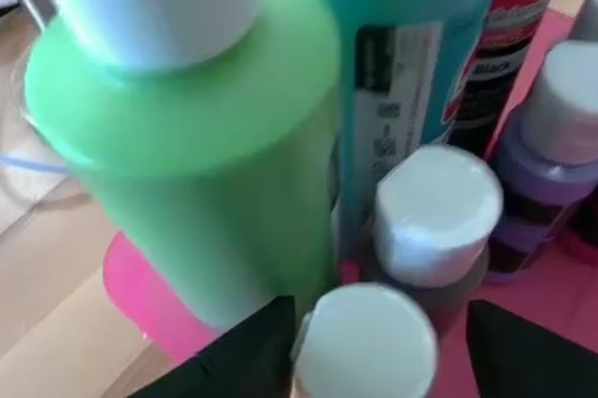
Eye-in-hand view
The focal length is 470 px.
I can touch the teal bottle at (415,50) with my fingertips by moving 0.6 centimetres to the right, 5.8 centimetres up and 1.2 centimetres forward.
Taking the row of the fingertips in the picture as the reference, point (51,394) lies below it.
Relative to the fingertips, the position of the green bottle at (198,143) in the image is higher.
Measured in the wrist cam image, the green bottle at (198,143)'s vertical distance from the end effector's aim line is 4.6 centimetres up.
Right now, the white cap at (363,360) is 2.4 centimetres from the gripper tips.
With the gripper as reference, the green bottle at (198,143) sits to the left.
